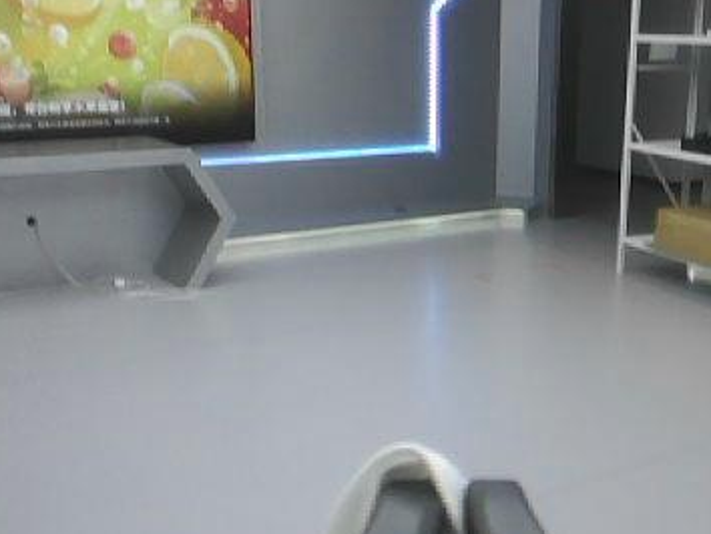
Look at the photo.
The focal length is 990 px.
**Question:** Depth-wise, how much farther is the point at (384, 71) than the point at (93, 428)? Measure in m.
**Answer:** 1.73 m.

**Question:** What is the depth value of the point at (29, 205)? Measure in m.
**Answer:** 3.92 m.

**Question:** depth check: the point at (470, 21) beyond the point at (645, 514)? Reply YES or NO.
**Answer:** YES.

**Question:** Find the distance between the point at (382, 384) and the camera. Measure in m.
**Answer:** 3.13 m.

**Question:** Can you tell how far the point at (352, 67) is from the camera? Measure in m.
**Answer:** 4.49 m.

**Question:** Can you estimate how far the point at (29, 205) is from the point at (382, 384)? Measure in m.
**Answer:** 1.64 m.

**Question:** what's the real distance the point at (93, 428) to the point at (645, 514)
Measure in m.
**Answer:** 1.54 m.

